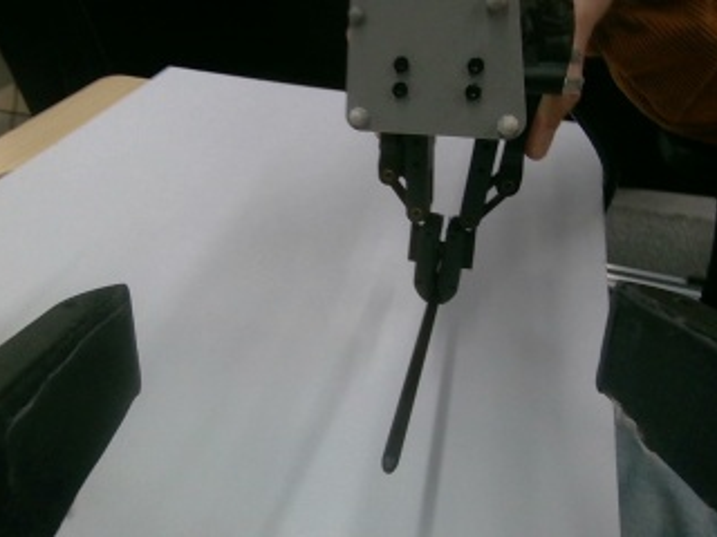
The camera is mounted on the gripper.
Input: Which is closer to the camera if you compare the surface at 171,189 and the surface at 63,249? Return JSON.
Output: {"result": "surface at 63,249"}
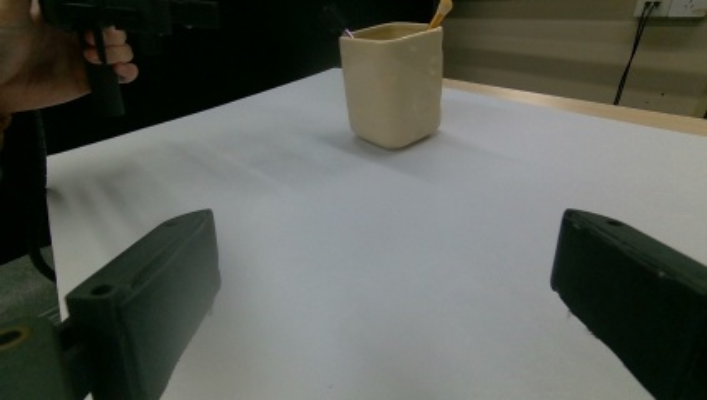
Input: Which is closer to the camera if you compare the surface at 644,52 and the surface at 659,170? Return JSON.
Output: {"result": "surface at 659,170"}
